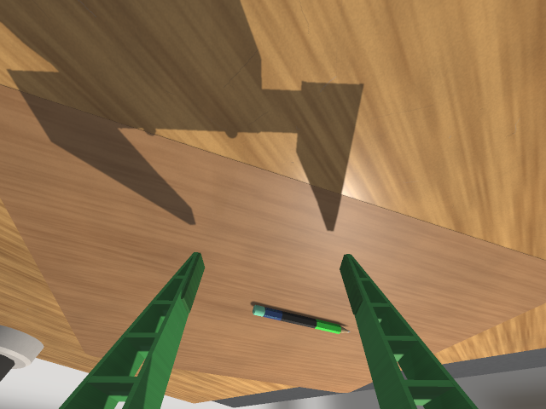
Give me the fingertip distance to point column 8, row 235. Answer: 191 millimetres
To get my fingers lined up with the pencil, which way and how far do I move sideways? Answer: right: 24 millimetres
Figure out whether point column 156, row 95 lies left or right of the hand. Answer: left
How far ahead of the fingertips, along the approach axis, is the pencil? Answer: 15 millimetres
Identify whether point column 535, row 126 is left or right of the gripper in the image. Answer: right
